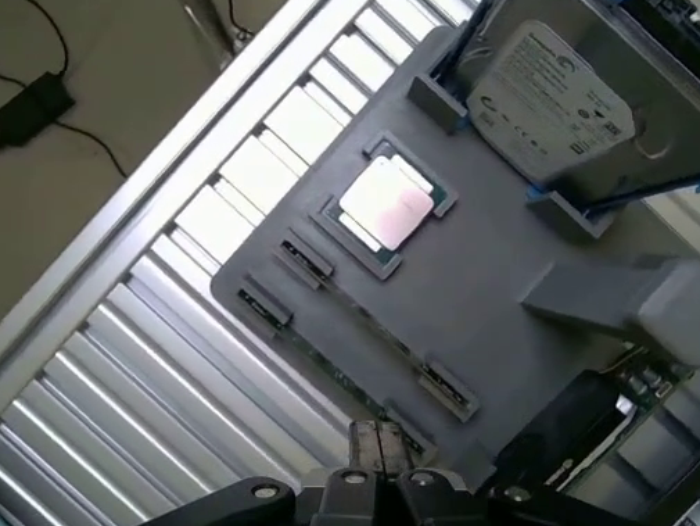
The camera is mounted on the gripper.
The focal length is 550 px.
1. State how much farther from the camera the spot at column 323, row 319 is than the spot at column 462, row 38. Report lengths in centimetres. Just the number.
7
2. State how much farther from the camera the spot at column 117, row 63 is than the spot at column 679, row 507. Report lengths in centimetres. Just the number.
84
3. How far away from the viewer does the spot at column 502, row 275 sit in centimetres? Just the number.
32
